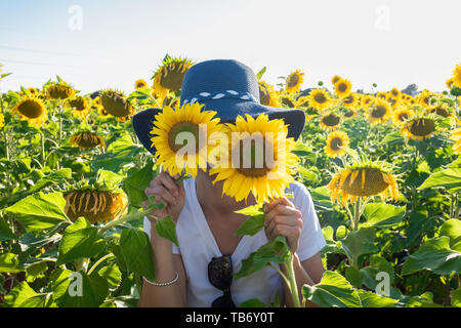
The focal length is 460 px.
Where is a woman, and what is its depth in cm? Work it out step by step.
Location: (219, 214)
Opposite edges: (221, 60), (225, 304)
Apparent span = √((225 - 221)² + (304 - 60)²) = 244 px
True span ≈ 57.2 cm
Distance = focal length · true span / apparent span = 460 · 57.2 / 244 = 107.8 cm
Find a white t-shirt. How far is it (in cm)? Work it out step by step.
Location: (209, 248)
Opposite edges: (145, 232), (324, 240)
Apparent span = √((324 - 145)² + (240 - 232)²) = 179 px
True span ≈ 42.8 cm
Distance = focal length · true span / apparent span = 460 · 42.8 / 179 = 110.0 cm
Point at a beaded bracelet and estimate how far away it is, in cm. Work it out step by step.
Location: (162, 284)
Opposite edges: (147, 282), (176, 280)
Apparent span = √((176 - 147)² + (282 - 280)²) = 29 px
True span ≈ 6.6 cm
Distance = focal length · true span / apparent span = 460 · 6.6 / 29 = 104.7 cm
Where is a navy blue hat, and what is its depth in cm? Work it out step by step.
Location: (222, 98)
Opposite edges: (134, 115), (302, 111)
Apparent span = √((302 - 134)² + (115 - 111)²) = 168 px
True span ≈ 37.6 cm
Distance = focal length · true span / apparent span = 460 · 37.6 / 168 = 103.0 cm
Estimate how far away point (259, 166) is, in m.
0.746
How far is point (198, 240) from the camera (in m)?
1.111
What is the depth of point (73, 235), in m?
0.812
